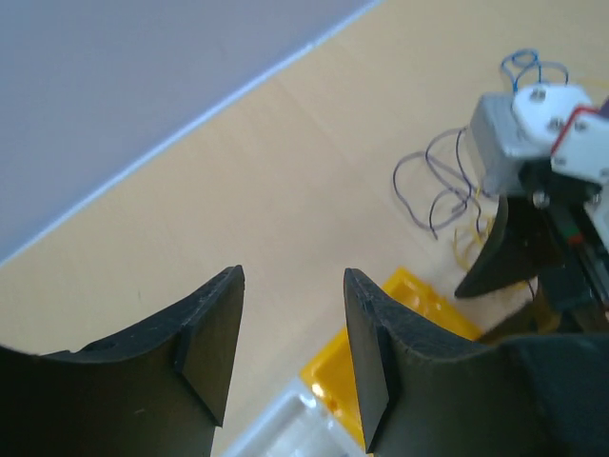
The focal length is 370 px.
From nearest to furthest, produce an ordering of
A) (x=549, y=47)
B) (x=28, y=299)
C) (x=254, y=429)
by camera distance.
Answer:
1. (x=254, y=429)
2. (x=549, y=47)
3. (x=28, y=299)

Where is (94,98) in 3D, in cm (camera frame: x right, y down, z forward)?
(-22.9, -14.6, 39.7)

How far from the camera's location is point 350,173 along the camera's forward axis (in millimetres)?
422

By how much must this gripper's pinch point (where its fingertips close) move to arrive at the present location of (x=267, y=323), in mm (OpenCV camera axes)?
(-35, 76, 236)

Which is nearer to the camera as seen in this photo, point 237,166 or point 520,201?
point 520,201

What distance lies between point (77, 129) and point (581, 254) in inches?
18.57

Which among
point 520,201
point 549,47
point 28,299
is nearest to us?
point 520,201

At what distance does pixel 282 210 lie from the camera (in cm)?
42.4

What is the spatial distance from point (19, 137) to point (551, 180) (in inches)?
18.56

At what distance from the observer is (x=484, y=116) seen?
0.515 ft

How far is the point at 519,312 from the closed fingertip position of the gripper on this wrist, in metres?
0.14

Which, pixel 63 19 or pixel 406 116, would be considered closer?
pixel 63 19

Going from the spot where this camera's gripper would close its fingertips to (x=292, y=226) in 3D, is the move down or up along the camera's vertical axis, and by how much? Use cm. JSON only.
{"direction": "up", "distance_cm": 2.5}

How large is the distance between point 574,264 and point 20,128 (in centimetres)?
48.2

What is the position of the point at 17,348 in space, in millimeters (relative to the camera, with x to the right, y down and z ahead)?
(-347, 138, 441)

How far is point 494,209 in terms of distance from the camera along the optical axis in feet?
1.23

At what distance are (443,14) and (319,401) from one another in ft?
1.56

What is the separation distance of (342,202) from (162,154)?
25.2cm

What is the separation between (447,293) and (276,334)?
0.571 feet

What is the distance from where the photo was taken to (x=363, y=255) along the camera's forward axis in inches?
15.25

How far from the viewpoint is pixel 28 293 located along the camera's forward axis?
461 millimetres

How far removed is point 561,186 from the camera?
0.494ft

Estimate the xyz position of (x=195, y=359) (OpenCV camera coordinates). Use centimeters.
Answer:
(-2.6, 2.9, 8.7)

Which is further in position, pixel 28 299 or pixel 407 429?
pixel 28 299

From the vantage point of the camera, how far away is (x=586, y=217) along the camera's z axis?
165mm

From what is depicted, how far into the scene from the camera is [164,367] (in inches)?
2.72

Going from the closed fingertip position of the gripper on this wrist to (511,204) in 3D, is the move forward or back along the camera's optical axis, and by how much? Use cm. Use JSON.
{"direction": "forward", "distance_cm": 6.4}
